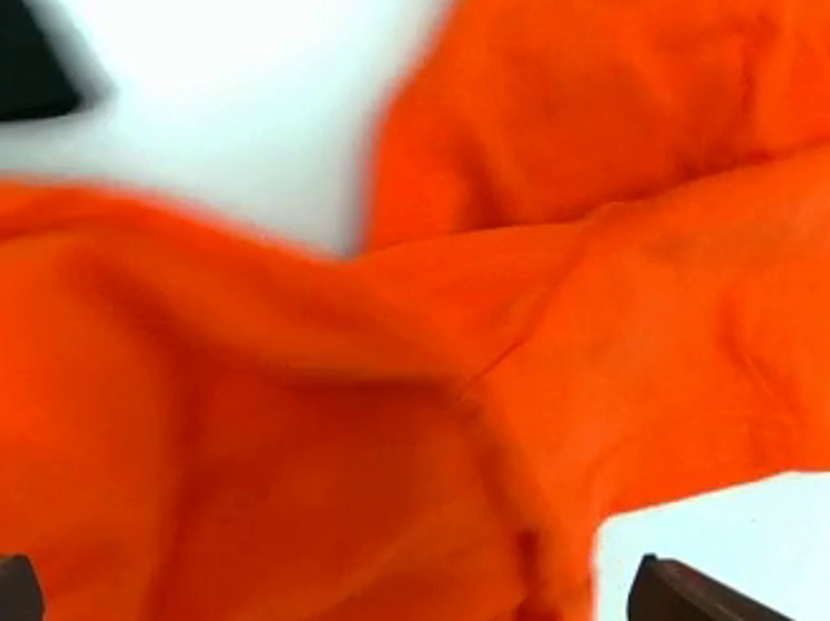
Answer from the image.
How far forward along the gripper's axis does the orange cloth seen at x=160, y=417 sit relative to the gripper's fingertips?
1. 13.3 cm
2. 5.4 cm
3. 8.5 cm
3.
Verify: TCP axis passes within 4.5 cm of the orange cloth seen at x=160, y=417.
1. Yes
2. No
2.
